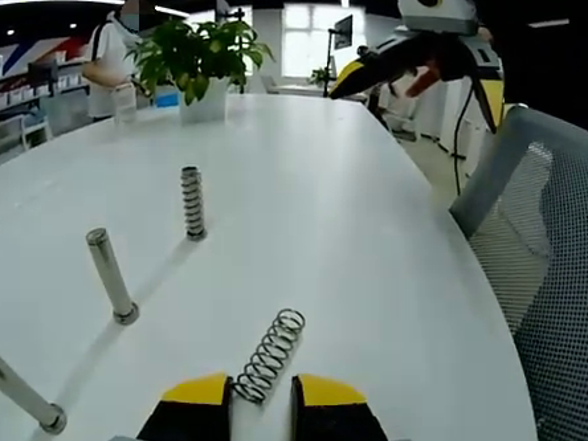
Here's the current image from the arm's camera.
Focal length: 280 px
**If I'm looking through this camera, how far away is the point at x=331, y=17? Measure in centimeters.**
About 417.6 centimeters.

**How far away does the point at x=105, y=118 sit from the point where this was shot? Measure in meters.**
Close to 1.203 meters.

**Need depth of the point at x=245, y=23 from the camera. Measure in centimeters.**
Somewhere near 60.8 centimeters.

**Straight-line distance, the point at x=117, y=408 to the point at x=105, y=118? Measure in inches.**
Roughly 62.8 inches in a straight line.

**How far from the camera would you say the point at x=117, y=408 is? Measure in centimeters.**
Roughly 8.8 centimeters.

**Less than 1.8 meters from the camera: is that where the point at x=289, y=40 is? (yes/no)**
No

